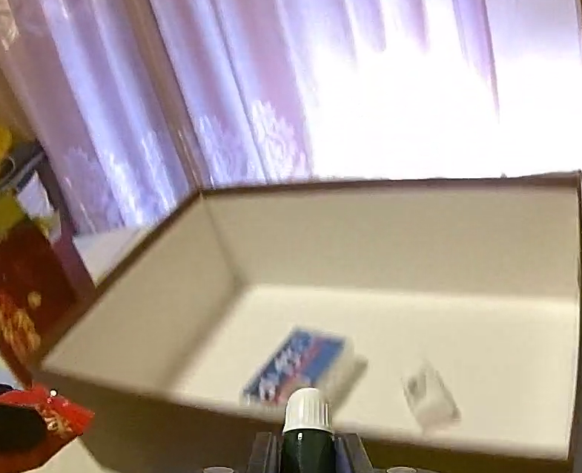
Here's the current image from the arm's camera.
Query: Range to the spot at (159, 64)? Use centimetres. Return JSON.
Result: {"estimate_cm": 146.4}
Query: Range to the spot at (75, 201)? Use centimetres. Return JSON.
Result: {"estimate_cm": 176.9}
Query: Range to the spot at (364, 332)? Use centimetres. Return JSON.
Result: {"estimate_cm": 45.9}
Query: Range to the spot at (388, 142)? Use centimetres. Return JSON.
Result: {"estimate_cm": 153.5}
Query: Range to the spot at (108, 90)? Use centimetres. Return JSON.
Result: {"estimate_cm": 152.4}
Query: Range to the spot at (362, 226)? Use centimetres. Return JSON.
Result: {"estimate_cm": 46.5}
